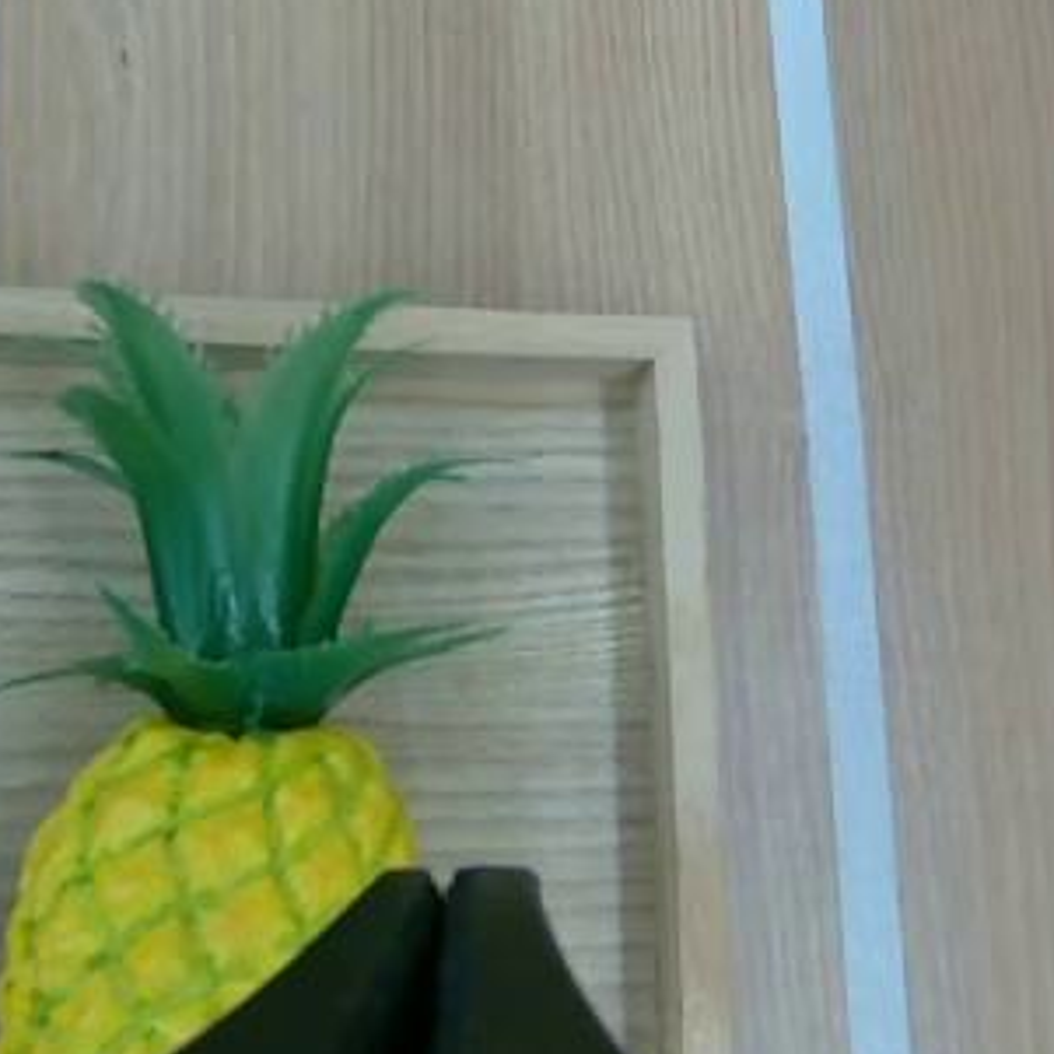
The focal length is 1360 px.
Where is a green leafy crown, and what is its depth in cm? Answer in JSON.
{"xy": [243, 646], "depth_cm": 18.8}
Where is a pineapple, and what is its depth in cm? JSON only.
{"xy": [215, 838], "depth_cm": 17.3}
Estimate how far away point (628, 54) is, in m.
0.28
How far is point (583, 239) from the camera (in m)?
0.27
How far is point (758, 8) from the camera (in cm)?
28.3
